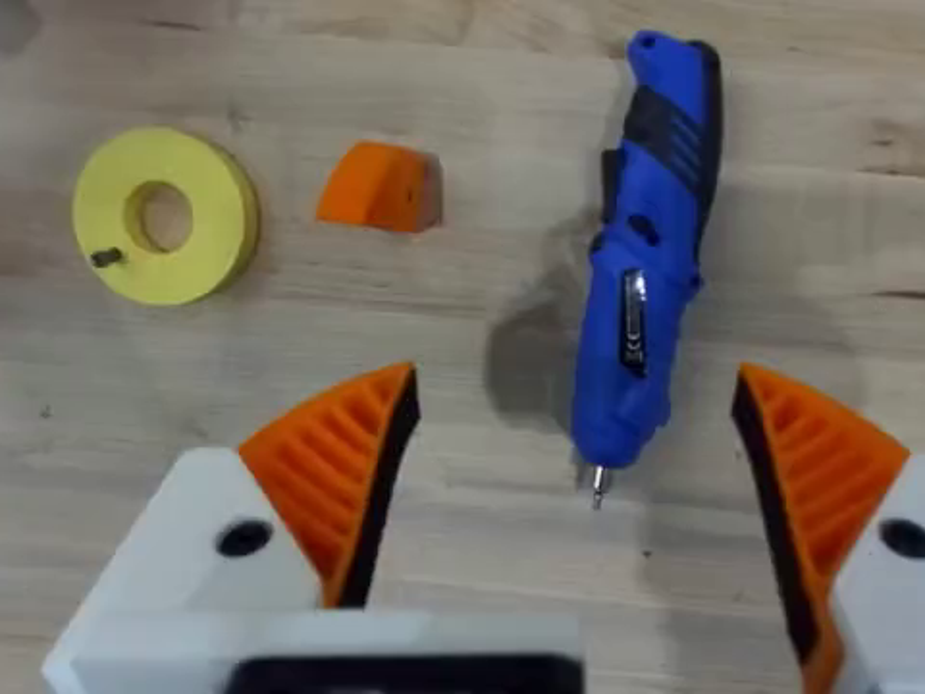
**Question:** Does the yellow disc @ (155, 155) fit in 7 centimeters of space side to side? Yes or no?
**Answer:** No

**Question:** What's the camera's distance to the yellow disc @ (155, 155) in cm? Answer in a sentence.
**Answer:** In this image, the depth of the yellow disc @ (155, 155) is roughly 35.3 centimeters.

